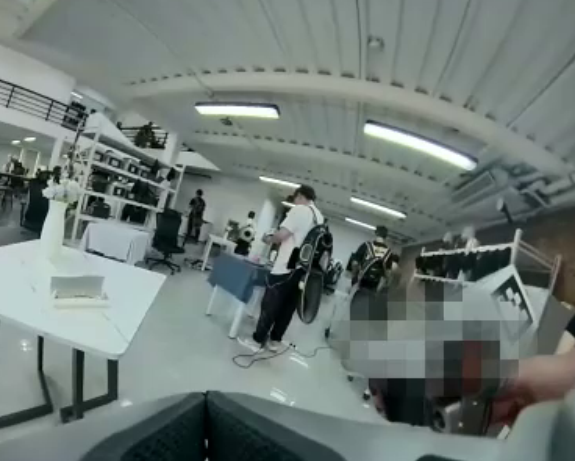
Question: Where along the depth axis is the case at (80, 293), counting from the camera (meters)? Digits only.
Answer: 0.48

Question: The spot at pixel (274, 163) — depth (meters)? Digits only.
Answer: 5.54

Question: Please tell me the depth of the spot at pixel (111, 191) as seen from the camera. Report lengths in meters. Digits only.
Answer: 2.93

Question: How far does the spot at pixel (96, 385) lie from the point of view of this shot (meters)? Digits only.
Answer: 0.82

Question: Give the depth of the spot at pixel (405, 152) relative to the camera. Report lengths in meters. Digits only.
Answer: 3.62

Question: Which is nearer in depth, the spot at pixel (342, 139) or the spot at pixel (172, 67)?
Answer: spot at pixel (172, 67)

